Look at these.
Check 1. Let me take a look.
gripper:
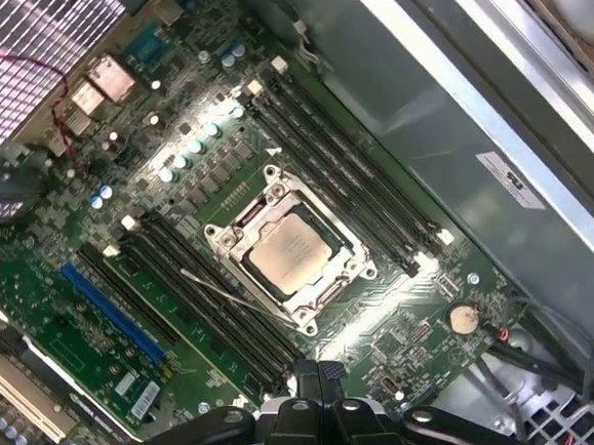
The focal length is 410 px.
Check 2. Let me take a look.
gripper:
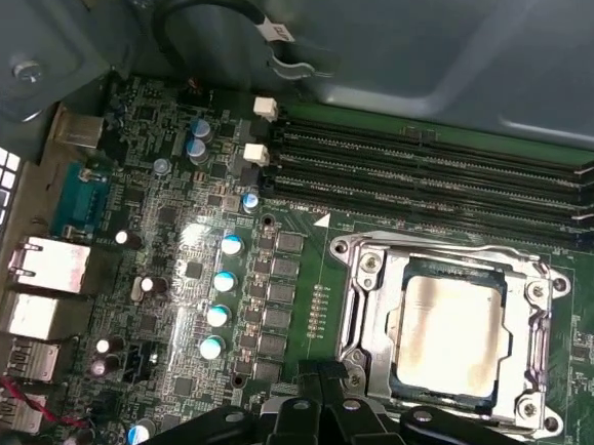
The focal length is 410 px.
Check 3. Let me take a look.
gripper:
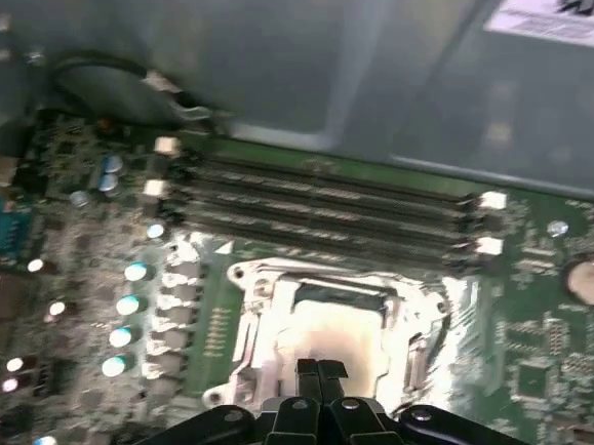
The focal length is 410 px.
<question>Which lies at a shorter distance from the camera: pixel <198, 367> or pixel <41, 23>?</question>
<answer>Pixel <41, 23> is closer.</answer>
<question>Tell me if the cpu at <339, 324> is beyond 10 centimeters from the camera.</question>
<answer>yes</answer>
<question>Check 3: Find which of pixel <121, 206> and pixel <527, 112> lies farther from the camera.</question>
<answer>Pixel <121, 206> is deeper.</answer>
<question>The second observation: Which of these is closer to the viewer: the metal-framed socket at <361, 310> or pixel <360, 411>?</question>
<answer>Pixel <360, 411>, it seems.</answer>
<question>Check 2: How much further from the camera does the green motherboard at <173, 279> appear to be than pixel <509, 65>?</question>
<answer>The gap is 3.0 centimeters.</answer>
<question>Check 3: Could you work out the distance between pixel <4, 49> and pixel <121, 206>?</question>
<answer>Estimated: 7.8 centimeters.</answer>
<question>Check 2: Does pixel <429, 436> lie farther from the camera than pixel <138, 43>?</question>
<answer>no</answer>
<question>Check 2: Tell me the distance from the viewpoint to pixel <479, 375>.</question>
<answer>Maybe 16.0 centimeters.</answer>
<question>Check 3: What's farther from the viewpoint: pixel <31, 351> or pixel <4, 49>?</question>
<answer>Pixel <31, 351>.</answer>
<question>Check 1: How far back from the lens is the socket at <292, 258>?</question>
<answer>The camera is 26.7 centimeters from the socket at <292, 258>.</answer>
